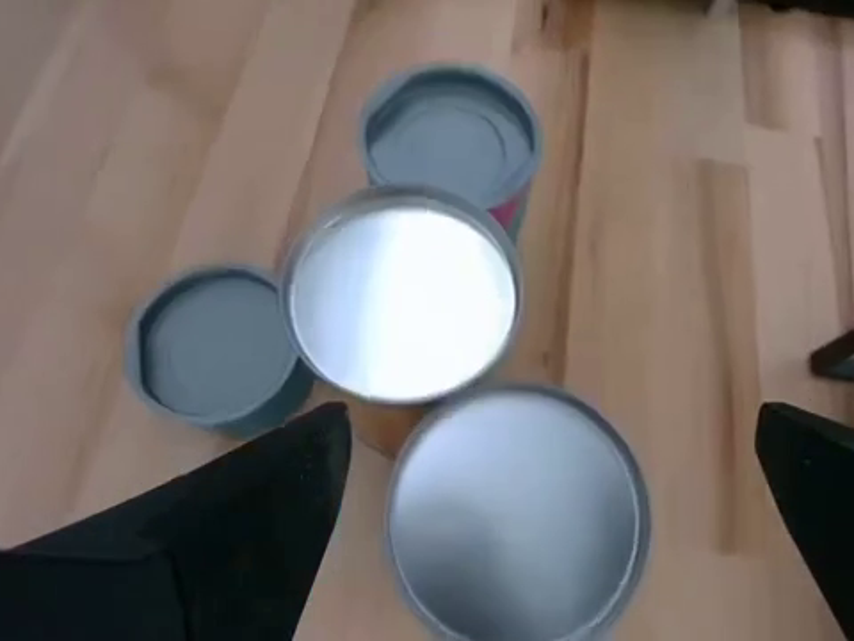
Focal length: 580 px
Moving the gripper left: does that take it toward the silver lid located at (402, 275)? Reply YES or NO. YES
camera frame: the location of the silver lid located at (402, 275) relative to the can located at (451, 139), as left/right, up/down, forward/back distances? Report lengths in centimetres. Left 1.0cm / down 5.2cm / back 4.1cm
